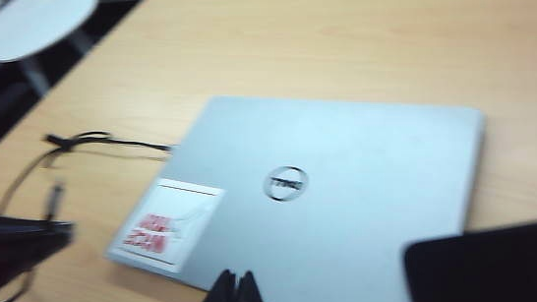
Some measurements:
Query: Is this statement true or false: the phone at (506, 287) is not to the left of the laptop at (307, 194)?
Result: true
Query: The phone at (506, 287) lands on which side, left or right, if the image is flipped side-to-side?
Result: left
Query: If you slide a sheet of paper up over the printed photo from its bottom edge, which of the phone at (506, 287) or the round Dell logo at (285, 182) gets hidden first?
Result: the phone
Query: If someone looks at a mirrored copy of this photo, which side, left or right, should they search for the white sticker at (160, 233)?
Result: right
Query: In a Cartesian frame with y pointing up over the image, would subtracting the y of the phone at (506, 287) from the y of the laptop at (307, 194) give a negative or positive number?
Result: positive
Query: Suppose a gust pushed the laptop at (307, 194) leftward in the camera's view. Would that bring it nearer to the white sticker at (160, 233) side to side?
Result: yes
